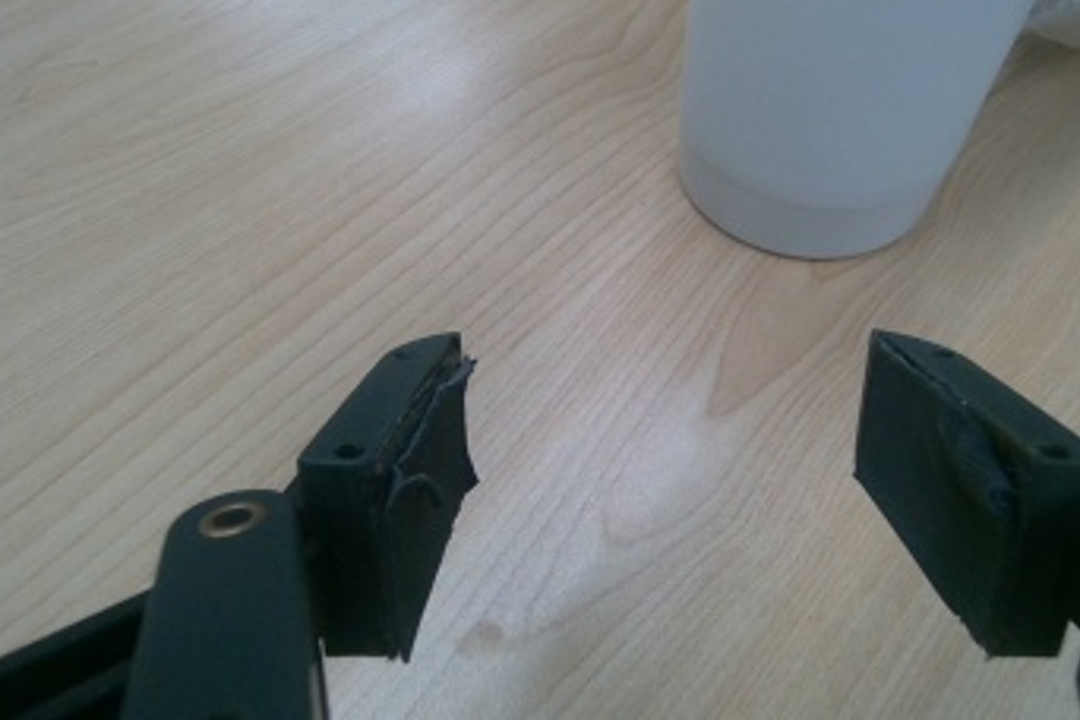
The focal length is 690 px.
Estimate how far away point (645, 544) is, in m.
0.166
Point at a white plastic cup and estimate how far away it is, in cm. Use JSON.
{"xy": [844, 58], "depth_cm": 15.7}
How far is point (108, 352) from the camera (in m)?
0.201
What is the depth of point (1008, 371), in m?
0.186
